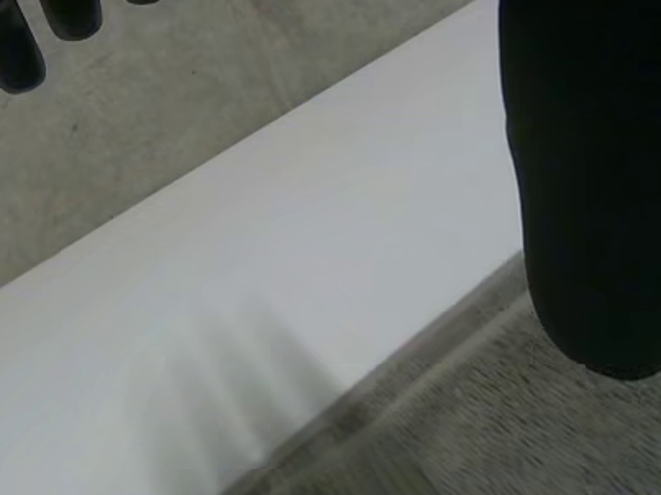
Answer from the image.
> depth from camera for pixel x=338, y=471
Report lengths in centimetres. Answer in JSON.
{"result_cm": 27.7}
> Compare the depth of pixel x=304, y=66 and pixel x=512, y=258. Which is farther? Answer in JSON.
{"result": "pixel x=304, y=66"}
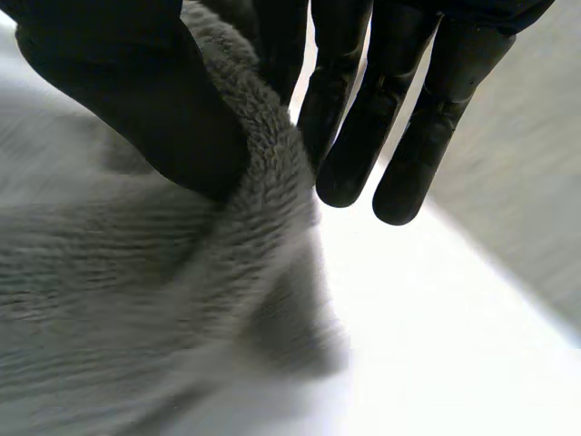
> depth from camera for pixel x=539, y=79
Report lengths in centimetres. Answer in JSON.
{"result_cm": 54.8}
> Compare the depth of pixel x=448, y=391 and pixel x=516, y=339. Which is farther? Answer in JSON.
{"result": "pixel x=516, y=339"}
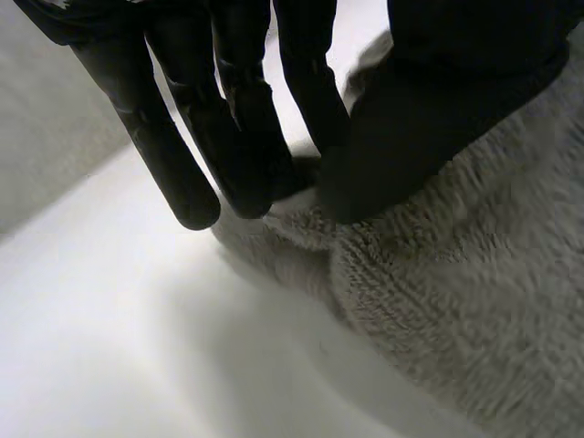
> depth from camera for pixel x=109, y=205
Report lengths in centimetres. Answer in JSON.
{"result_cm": 42.0}
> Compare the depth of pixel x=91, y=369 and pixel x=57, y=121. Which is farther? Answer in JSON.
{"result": "pixel x=57, y=121"}
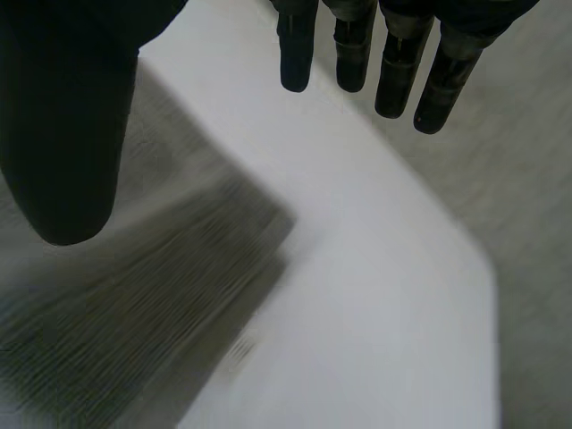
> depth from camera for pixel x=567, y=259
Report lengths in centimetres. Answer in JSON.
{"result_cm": 55.9}
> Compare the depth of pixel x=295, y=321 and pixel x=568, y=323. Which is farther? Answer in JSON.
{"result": "pixel x=568, y=323"}
